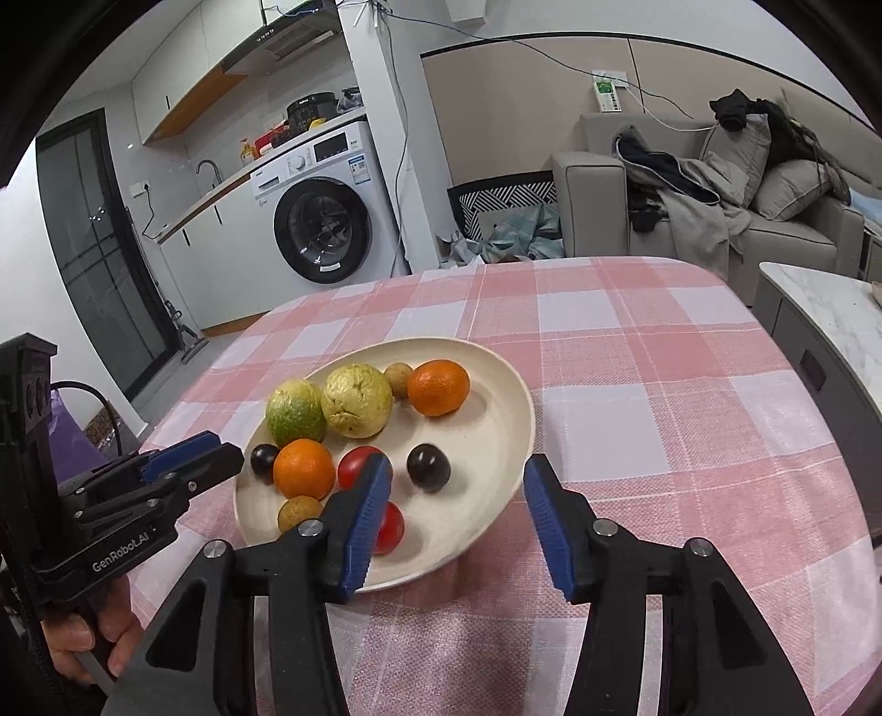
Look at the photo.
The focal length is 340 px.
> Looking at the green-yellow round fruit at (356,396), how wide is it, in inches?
~1.8 inches
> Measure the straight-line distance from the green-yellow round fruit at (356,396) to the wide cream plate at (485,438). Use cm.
~8.1 centimeters
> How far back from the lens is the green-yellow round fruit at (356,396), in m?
~0.196 meters
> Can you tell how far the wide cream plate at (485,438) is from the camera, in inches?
~7.9 inches
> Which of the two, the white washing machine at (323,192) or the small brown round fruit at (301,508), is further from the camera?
The white washing machine
